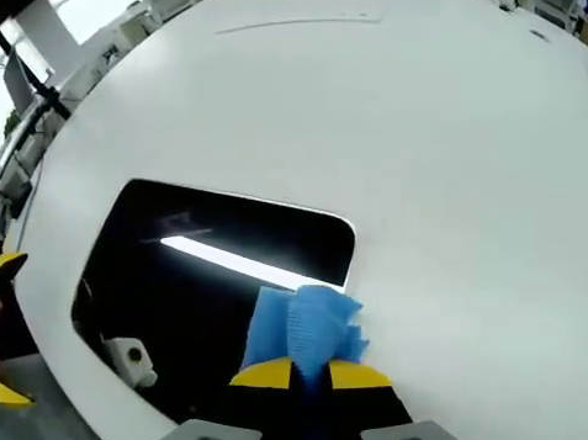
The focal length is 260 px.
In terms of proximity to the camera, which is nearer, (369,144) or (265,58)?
(369,144)

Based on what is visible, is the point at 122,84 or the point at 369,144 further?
the point at 122,84

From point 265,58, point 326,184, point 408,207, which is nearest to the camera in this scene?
point 408,207

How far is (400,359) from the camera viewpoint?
117mm

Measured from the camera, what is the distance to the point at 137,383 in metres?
0.132

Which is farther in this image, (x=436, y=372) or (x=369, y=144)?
(x=369, y=144)

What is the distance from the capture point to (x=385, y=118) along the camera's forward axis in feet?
0.638

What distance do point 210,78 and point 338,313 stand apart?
1.047 feet

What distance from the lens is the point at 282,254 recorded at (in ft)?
0.500

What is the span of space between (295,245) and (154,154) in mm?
192

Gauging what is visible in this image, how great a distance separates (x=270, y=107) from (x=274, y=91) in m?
0.027

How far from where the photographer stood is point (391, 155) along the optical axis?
17.6cm

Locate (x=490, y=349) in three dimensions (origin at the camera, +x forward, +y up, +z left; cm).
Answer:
(10.5, -7.2, -11.5)

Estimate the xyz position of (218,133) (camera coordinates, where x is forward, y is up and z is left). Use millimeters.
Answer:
(228, 82, 70)

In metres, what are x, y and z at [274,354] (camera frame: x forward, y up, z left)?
(0.106, -0.060, 0.009)

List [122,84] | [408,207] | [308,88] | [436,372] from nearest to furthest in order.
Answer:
[436,372] < [408,207] < [308,88] < [122,84]

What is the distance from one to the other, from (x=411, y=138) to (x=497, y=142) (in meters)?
0.084

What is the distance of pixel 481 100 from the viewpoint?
0.619 feet

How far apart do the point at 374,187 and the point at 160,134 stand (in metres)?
0.234

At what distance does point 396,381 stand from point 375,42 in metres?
0.351

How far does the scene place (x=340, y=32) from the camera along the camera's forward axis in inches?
11.42

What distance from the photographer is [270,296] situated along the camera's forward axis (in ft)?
0.399

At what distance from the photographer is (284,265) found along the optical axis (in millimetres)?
149
